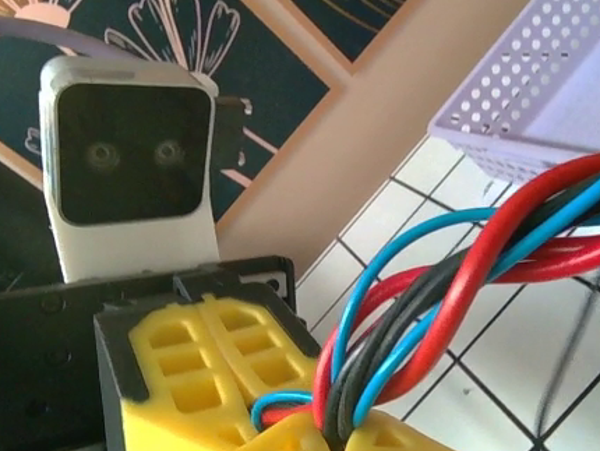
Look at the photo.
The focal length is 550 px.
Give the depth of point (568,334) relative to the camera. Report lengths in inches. Roughly 13.7 in.
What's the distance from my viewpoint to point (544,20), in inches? Roughly 19.7 in.
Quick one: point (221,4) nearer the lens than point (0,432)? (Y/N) N.
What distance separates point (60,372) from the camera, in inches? Roughly 6.2 in.
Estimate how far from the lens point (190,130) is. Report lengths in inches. Roughly 6.4 in.
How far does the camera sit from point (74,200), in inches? Roughly 6.1 in.
